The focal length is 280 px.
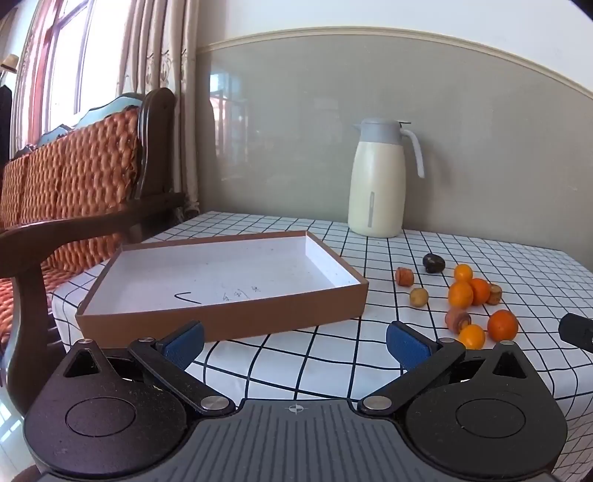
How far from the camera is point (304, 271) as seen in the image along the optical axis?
440 mm

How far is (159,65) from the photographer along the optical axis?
666mm

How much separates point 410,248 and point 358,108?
1.299 ft

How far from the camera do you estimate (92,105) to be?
0.98 meters

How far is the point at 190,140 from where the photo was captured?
2.504 feet

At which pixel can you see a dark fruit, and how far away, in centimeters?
[434, 263], 43.3 centimeters

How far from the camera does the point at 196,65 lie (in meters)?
0.71

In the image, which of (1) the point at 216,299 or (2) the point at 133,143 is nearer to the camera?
(1) the point at 216,299

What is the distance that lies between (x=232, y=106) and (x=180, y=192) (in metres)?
0.31

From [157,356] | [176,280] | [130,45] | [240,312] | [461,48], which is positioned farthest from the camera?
[130,45]

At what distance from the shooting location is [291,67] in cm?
65.4

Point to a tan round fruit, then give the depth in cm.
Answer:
[419,297], 33.5 cm

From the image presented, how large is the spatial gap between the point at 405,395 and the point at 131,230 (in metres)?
0.77

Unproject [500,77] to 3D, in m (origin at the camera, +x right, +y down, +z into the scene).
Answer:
(0.581, -0.504, 0.492)

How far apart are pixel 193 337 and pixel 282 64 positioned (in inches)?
31.28

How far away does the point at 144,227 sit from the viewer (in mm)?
663

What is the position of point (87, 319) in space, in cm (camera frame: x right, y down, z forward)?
(-21.3, 6.5, 21.8)

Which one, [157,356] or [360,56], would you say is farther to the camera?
[360,56]

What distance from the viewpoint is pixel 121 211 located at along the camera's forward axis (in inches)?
21.51

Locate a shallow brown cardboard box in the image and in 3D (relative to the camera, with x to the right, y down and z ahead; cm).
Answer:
(222, 315), at (-7.3, 6.0, 26.6)

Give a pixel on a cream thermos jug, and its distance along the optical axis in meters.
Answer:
(378, 182), 0.572 meters
